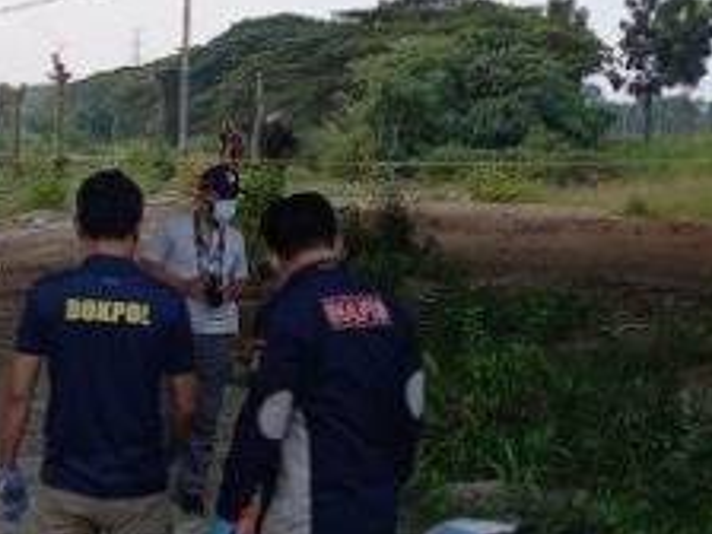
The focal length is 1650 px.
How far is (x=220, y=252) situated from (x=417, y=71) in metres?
36.4

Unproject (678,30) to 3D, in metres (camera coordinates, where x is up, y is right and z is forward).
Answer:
(7.54, 10.12, 54.64)

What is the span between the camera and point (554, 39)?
157 ft

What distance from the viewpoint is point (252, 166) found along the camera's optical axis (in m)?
18.4

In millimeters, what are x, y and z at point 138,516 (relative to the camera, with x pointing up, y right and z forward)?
(-671, -582, 4404)

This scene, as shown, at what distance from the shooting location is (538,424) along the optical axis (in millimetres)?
8889

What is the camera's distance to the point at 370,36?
2346 inches

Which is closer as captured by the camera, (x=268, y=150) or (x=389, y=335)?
(x=389, y=335)

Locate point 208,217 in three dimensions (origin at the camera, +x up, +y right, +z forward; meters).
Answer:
(0.22, -0.66, 7.39)

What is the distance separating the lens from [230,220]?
741 centimetres

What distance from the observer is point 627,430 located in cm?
841

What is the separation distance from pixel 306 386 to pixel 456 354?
20.6 ft

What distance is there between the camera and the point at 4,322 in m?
15.2

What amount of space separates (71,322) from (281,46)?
60.2 meters

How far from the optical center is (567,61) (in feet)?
151

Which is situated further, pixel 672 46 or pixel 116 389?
pixel 672 46

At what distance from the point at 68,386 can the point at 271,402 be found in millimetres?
577

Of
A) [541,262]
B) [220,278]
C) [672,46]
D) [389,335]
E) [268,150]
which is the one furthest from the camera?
[672,46]

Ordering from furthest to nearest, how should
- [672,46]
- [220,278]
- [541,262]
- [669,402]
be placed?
[672,46], [541,262], [669,402], [220,278]

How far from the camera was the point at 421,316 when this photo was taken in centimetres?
1236

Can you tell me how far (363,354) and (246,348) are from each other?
757 cm

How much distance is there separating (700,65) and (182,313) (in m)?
52.3

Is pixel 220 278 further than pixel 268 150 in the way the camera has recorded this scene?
No
